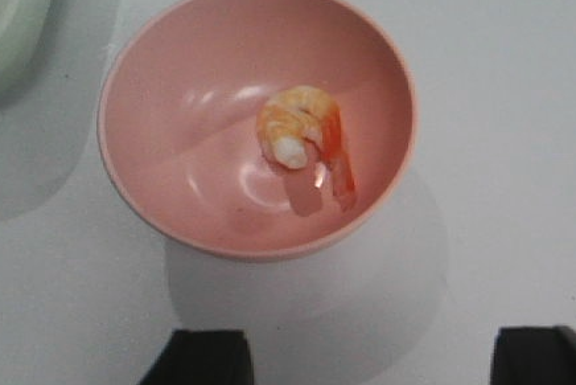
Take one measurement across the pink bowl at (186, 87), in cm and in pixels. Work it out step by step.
Physical span ≈ 13.3 cm
Opposite edges: (98, 121), (415, 121)
Span in pixels = 415 − 98 = 317 px
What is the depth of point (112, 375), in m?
0.293
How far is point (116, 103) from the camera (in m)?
0.281
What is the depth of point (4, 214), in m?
0.318
